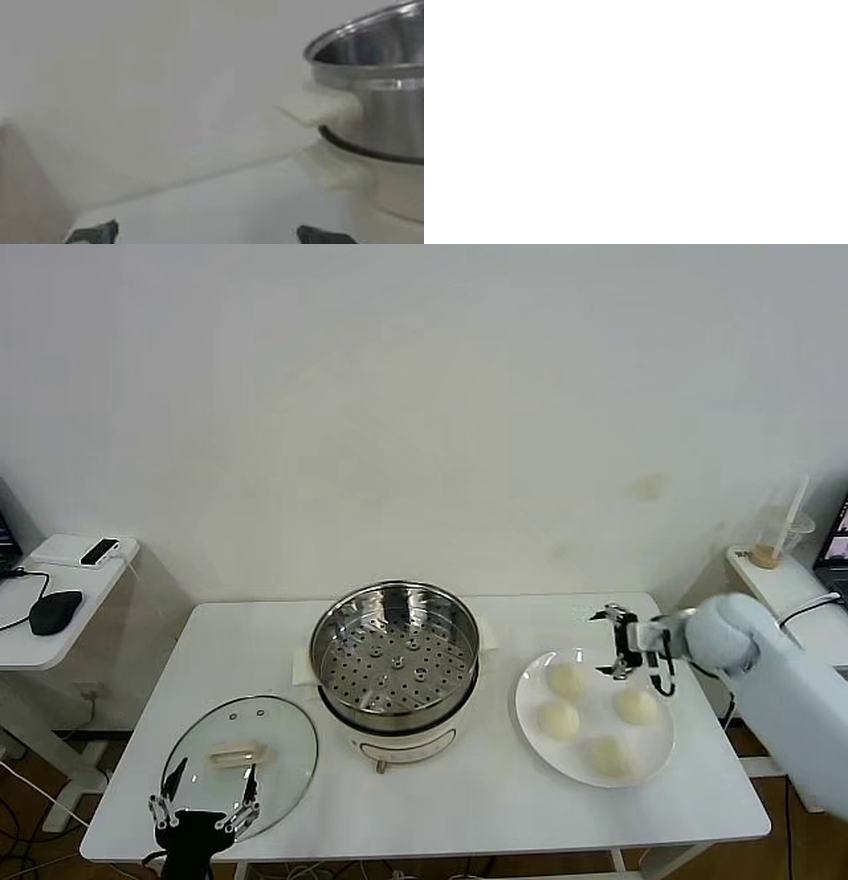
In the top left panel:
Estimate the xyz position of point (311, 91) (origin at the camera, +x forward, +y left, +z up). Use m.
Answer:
(0.404, -0.086, 0.027)

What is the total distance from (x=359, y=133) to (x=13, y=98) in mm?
581

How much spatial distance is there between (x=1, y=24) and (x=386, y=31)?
1.856 feet

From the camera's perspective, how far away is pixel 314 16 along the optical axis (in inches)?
27.82

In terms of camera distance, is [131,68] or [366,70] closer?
[366,70]

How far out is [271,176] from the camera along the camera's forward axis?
0.70m

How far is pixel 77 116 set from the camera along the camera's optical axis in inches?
29.50

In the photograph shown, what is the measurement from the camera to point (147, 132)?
756mm

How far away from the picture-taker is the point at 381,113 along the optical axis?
34.4 cm

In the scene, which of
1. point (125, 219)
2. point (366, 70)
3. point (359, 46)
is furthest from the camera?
point (125, 219)

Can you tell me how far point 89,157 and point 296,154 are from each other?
34.3 cm

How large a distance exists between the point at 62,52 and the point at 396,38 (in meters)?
0.49

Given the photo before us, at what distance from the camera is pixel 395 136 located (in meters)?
0.34

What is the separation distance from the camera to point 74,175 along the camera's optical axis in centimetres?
77.6

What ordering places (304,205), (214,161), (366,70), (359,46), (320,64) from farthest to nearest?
(214,161) > (304,205) > (359,46) > (320,64) > (366,70)

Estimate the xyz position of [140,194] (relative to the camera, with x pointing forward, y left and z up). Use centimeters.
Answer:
(78.2, 12.4, -12.4)

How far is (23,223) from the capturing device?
0.80 meters

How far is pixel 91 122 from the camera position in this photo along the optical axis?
0.75m

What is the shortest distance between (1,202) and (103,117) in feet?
0.81

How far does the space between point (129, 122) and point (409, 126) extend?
0.50m

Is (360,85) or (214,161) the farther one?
(214,161)

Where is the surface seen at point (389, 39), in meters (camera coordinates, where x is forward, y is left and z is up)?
(0.517, -0.197, 0.091)

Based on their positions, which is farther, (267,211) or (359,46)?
(267,211)
